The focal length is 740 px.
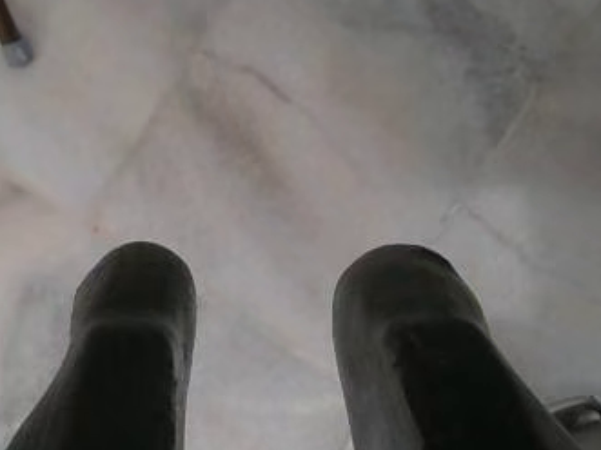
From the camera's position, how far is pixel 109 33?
669mm

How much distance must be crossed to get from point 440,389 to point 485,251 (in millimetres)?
578

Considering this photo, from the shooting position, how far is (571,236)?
62.7 centimetres

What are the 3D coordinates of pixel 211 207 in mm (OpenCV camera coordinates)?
(-79, -14, 650)

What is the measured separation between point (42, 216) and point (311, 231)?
245 millimetres

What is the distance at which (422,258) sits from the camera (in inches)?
3.96

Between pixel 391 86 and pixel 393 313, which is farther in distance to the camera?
pixel 391 86

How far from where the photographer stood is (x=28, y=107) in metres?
0.67

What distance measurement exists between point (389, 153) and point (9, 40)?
34.6 cm

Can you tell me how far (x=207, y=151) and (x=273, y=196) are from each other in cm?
7.0

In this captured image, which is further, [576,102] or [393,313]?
[576,102]

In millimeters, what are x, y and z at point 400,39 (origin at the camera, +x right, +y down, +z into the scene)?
(81, -155, 647)

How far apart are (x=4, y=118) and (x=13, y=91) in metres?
0.03

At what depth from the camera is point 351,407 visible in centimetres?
9.2

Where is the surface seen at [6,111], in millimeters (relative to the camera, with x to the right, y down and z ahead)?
(-273, -105, 673)

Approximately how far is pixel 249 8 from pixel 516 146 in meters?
0.25

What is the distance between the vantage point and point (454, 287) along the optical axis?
0.09 m

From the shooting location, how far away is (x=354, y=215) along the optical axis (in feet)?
2.10

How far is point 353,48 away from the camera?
64.9 centimetres

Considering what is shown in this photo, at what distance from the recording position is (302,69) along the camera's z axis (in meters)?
0.65
